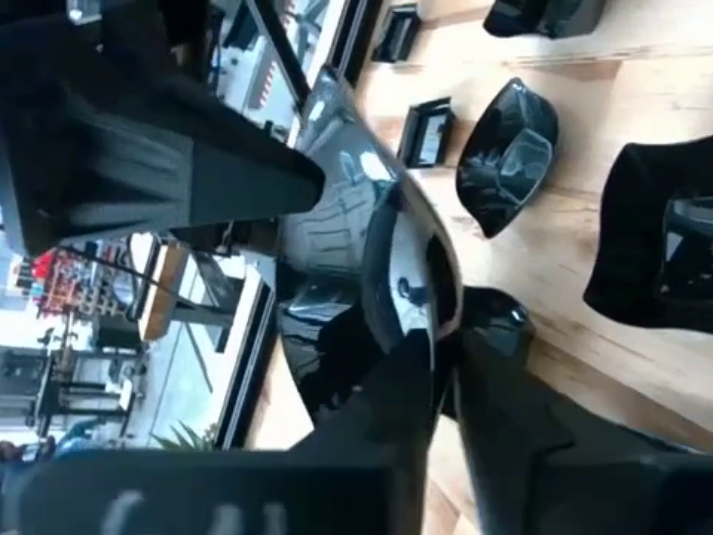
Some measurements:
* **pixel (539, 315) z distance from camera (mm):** 310
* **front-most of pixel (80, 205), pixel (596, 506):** pixel (596, 506)
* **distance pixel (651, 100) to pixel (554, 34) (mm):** 115
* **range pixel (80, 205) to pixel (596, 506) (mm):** 134
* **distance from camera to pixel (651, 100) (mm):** 272
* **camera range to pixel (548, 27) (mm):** 358
